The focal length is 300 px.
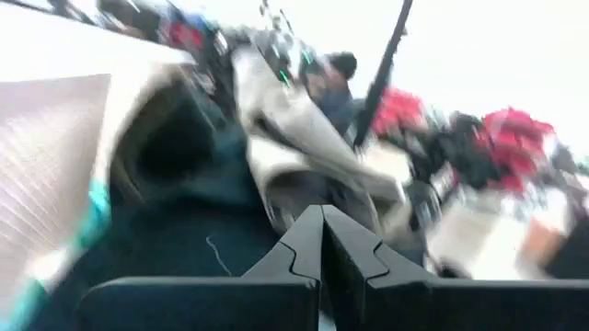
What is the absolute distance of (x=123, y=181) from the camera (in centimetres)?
23.8

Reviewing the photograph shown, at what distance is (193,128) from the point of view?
0.259 m

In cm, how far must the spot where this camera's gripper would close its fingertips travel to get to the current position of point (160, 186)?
19.1

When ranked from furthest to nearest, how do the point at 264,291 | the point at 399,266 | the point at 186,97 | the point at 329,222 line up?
the point at 186,97
the point at 329,222
the point at 399,266
the point at 264,291

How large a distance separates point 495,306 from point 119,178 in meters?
0.261

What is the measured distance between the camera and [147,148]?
0.233 m

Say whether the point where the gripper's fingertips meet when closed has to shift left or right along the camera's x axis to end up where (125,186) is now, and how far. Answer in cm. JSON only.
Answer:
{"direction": "left", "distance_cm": 14.8}

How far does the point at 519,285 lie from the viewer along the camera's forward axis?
0.113 ft

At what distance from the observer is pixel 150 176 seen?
248 millimetres

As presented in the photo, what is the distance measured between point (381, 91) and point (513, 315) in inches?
31.86

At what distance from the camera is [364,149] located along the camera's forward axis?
838 millimetres

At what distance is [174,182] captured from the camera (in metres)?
0.263

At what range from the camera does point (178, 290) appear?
0.034m

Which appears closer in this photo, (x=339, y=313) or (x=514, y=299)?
(x=514, y=299)

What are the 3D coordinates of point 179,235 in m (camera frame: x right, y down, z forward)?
(-0.088, 0.051, 0.224)

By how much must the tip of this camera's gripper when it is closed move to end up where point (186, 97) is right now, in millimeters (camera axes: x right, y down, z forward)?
(-97, -75, 126)

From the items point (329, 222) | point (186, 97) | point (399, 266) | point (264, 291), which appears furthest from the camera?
point (186, 97)

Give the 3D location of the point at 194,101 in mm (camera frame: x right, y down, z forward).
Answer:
(-84, -55, 244)

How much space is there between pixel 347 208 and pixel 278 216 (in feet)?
0.205

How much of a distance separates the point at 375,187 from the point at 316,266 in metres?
0.211

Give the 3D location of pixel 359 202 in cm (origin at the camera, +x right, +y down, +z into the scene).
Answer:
(5.4, 3.0, 25.9)

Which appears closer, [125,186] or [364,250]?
[364,250]

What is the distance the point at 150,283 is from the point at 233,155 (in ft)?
0.927

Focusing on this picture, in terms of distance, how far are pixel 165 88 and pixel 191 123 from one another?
0.120ft

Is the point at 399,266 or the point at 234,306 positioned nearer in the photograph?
the point at 234,306

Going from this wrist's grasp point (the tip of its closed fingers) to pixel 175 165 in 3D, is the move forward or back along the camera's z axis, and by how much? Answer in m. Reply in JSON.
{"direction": "forward", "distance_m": 0.157}

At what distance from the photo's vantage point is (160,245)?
21.3 centimetres
